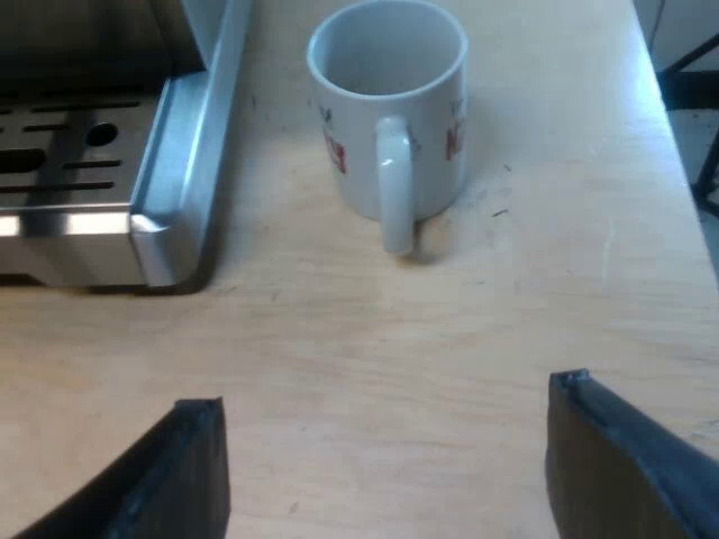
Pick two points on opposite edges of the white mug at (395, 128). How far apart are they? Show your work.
Physical size ≈ 7.8 cm
Edge pixels: (322, 128), (465, 128)
Size in the image = 465 - 322 = 143 px
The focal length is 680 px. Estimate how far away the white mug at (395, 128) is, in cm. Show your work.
Distance = focal length · physical size / size in the image = 680 · 7.8 / 143 = 37.1 cm
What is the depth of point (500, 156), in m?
0.438
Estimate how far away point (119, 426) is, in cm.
35.1
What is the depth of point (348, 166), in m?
0.384
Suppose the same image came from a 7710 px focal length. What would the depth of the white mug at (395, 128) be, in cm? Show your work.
Distance = focal length · physical size / size in the image = 7710 · 7.8 / 143 = 420.5 cm
